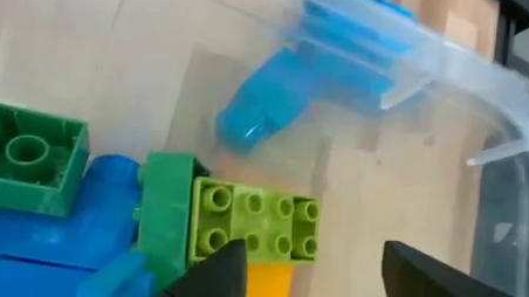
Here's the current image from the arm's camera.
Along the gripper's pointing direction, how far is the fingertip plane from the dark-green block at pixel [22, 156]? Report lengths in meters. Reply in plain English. To be level with the dark-green block at pixel [22, 156], the gripper must still advance 0.04 m.
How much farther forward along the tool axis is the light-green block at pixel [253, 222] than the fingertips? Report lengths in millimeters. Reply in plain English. Measured along the approach axis, the fingertips are short of the light-green block at pixel [253, 222] by 50 mm.
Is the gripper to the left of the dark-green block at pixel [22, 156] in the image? No
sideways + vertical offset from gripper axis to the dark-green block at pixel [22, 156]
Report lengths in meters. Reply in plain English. The in-plane displacement from the gripper axis to the dark-green block at pixel [22, 156] amounts to 0.11 m to the left and 0.02 m up.
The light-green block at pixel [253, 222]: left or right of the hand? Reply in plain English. From the hand's current position, the light-green block at pixel [253, 222] is to the left.
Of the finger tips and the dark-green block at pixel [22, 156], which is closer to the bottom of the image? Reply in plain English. The finger tips are closer to the bottom edge than the dark-green block at pixel [22, 156].
